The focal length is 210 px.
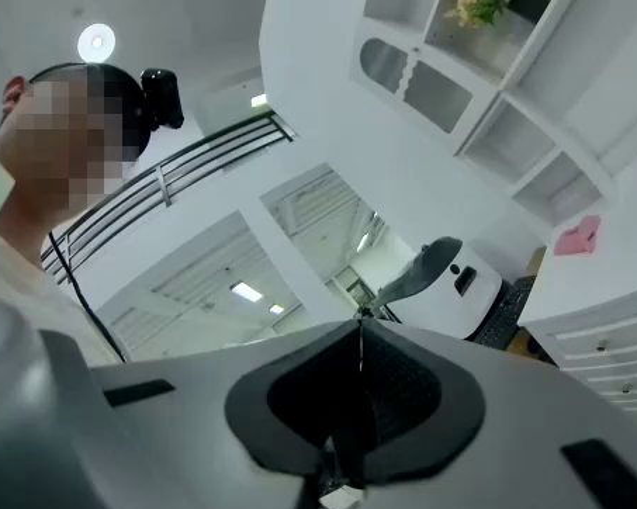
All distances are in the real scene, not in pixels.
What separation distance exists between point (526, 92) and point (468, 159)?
13.36 inches

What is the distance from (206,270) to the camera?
2845mm

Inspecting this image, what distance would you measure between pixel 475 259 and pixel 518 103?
2.470ft

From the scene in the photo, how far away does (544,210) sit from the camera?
0.517 metres

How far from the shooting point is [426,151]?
997mm

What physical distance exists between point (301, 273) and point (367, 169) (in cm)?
99.1

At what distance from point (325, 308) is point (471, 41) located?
1753 mm

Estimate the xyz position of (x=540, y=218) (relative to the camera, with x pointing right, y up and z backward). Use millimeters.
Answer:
(795, 102, -505)

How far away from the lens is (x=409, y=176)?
1236 mm

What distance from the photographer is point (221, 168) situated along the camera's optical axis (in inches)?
94.27

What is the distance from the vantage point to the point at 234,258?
3.022m

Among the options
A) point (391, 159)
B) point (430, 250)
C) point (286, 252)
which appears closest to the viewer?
point (430, 250)

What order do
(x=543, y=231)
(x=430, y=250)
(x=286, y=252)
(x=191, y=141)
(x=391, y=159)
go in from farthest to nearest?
(x=191, y=141) > (x=286, y=252) > (x=391, y=159) > (x=430, y=250) > (x=543, y=231)

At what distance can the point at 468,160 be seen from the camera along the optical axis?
1.954 feet

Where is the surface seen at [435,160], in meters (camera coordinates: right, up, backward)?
(0.639, 0.516, -0.986)

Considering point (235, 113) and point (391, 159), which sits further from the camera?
point (235, 113)

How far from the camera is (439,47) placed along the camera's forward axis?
1.408 feet

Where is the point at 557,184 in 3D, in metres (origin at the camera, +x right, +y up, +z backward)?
(0.903, 0.237, -0.467)

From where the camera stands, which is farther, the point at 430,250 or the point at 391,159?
the point at 391,159

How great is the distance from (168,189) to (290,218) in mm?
1592

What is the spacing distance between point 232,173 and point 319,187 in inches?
46.78

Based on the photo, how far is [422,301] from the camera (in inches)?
33.99

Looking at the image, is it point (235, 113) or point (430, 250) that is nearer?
point (430, 250)
